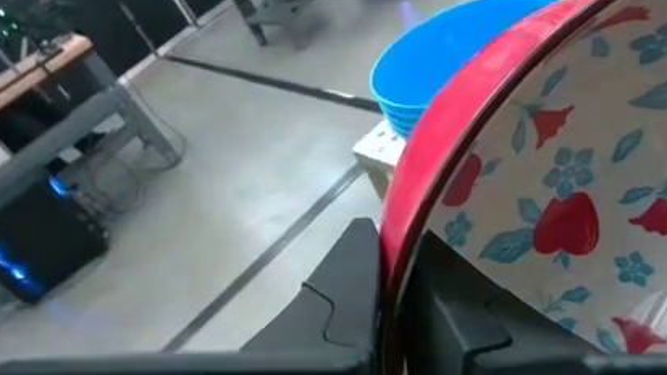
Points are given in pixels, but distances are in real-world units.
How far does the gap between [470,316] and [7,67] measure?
3.17 metres

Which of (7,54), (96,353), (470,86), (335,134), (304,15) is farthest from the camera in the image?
(304,15)

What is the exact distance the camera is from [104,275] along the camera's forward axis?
2428 millimetres

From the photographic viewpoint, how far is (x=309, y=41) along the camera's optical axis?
355.3 cm

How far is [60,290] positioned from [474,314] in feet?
9.20

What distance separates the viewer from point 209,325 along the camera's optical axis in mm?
1843

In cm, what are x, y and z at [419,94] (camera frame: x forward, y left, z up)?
(34.7, -5.8, 6.3)

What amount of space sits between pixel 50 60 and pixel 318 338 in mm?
2789

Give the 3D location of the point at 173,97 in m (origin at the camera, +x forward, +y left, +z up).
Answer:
(3.936, 1.203, 0.679)

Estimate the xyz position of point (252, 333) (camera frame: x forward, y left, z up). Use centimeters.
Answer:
(171.7, 25.9, -46.8)

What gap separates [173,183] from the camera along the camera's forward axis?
9.278 ft

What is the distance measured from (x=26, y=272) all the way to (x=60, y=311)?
0.29 metres

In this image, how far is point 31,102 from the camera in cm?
279.0

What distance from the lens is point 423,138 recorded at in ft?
0.31

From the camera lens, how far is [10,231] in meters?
2.38

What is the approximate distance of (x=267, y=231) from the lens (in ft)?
6.88

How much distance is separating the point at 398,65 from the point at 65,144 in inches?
105.82

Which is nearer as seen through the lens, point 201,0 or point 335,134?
point 335,134

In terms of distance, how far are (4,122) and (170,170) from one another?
2.851ft

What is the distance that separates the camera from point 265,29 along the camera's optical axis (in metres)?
4.18

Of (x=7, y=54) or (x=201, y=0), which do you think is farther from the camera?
(x=201, y=0)

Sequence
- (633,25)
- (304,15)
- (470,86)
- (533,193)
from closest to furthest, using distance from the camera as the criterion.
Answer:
(470,86) < (633,25) < (533,193) < (304,15)

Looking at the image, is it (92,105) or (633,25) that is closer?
(633,25)
